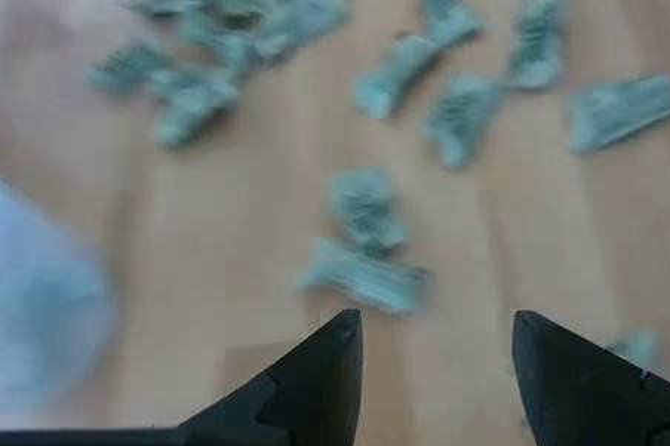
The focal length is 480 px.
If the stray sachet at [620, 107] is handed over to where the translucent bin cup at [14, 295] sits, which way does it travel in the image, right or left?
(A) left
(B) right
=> (A) left
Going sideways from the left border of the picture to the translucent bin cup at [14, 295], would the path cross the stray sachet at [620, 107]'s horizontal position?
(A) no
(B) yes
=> (A) no
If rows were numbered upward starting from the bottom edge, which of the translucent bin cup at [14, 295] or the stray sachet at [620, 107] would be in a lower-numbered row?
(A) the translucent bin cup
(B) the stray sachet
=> (A) the translucent bin cup
